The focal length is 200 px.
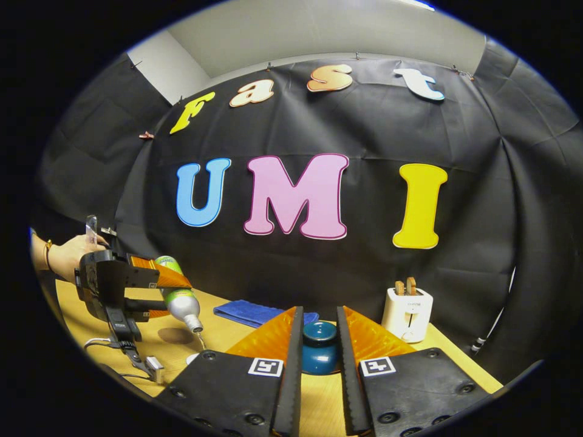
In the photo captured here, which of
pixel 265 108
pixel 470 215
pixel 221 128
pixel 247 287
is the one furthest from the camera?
pixel 221 128

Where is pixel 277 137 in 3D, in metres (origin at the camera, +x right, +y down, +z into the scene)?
(-0.062, -0.358, 0.706)

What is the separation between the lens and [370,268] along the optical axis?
1.786ft

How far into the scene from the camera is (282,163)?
0.67 m

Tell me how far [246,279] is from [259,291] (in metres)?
0.07

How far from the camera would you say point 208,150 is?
83.8 centimetres

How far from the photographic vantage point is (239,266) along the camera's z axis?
71.0 centimetres

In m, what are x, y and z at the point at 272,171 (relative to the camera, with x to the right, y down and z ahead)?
(-0.071, -0.190, 0.680)

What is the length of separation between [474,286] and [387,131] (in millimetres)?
616

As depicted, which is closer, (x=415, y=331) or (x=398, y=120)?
(x=415, y=331)

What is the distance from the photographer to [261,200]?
0.68 meters

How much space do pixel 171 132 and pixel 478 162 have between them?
5.503ft

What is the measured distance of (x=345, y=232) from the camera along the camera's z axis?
1.861ft

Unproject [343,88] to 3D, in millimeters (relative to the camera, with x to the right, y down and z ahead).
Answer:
(190, -623, 626)

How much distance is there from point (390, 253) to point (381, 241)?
49 mm

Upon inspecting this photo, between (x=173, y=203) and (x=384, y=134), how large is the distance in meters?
0.98

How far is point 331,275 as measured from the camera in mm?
591

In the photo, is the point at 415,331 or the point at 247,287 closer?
the point at 415,331

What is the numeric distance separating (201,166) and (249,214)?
0.40 meters

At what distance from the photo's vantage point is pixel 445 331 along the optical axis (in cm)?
36.2

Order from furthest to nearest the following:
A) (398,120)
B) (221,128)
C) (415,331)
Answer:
1. (221,128)
2. (398,120)
3. (415,331)

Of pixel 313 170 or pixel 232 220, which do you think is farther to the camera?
pixel 232 220

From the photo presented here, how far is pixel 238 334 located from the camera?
45.4 centimetres
